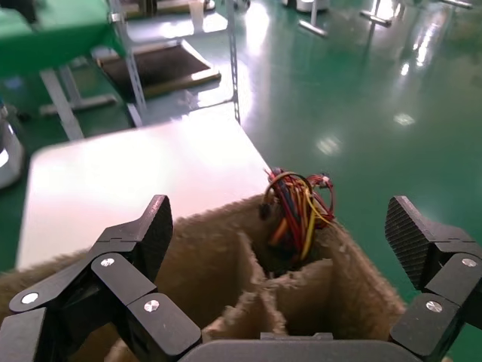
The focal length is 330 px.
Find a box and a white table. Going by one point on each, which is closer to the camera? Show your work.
Box: at (215, 263), depth ~ 41.6 cm
White table: at (138, 166), depth ~ 88.0 cm
Comparison: 41.6 < 88.0
Closer: box
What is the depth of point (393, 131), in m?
2.150
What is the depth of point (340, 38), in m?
3.419
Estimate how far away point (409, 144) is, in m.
2.037
